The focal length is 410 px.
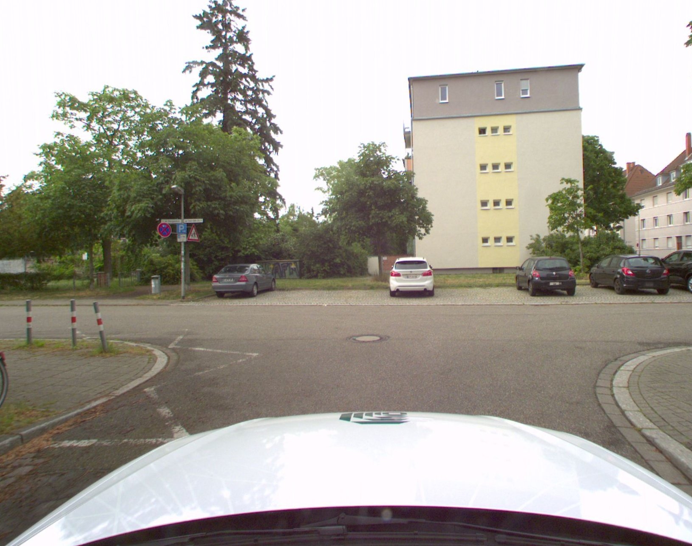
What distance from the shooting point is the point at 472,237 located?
30725 millimetres

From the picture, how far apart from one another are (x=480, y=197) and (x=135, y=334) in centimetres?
2703

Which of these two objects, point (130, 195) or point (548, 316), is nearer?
point (548, 316)

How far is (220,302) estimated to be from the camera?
16.3 m

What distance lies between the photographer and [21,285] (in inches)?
935

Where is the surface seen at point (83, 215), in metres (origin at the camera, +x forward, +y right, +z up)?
(20.66, -12.69, 2.77)

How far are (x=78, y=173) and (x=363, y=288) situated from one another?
46.4ft

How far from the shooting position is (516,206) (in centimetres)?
3003

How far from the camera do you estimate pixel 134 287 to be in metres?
26.1

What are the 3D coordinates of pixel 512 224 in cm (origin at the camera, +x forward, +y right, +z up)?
(3014, 1258, 358)

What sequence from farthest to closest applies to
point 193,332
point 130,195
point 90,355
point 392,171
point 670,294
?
point 392,171 → point 130,195 → point 670,294 → point 193,332 → point 90,355

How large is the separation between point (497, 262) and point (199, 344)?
27.0m

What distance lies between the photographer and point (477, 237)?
30.7 m

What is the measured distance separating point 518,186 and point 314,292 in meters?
19.3

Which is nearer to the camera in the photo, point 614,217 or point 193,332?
point 193,332

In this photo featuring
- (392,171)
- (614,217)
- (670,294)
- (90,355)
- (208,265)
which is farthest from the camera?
(614,217)

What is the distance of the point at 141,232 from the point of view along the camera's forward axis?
61.0 feet

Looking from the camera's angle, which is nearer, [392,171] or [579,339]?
[579,339]

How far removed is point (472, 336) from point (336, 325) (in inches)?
119

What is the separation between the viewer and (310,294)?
18.2m

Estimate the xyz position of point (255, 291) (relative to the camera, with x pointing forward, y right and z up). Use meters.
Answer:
(18.24, -3.86, -0.76)

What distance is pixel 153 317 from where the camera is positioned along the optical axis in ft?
37.2

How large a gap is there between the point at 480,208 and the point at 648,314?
22430mm
